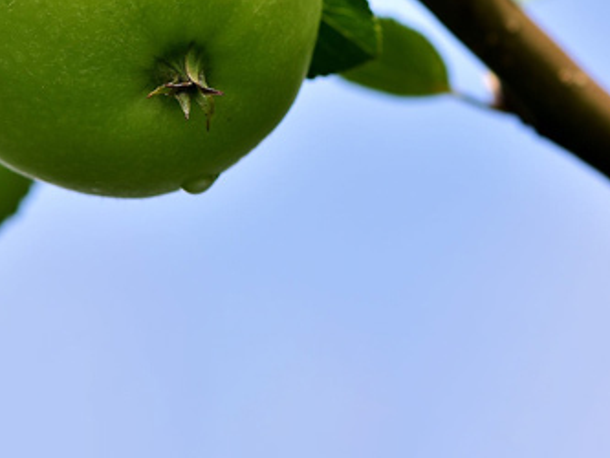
The dried calyx remnant @ (187, 85) is approximately twelve millimetres in width.
